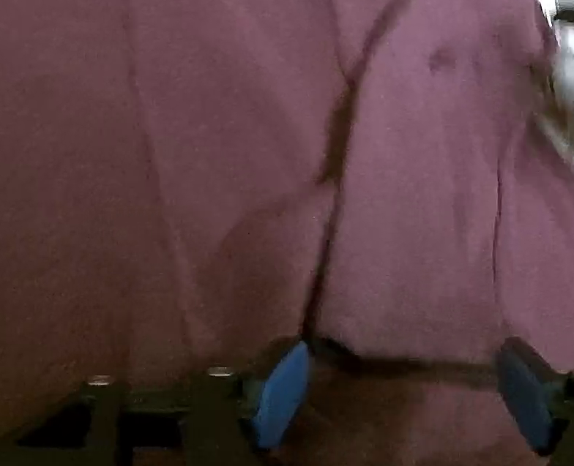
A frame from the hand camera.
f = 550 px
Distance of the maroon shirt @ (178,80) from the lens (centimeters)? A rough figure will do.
Roughly 21 centimeters.
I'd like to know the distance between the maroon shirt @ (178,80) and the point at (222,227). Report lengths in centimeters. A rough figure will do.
Just about 6 centimeters.
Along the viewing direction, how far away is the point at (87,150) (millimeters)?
183 millimeters, roughly.
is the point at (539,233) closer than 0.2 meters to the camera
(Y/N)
N
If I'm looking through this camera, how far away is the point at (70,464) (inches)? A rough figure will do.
3 inches from the camera.
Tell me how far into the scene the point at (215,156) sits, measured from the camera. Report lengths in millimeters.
Estimated at 198 millimeters.
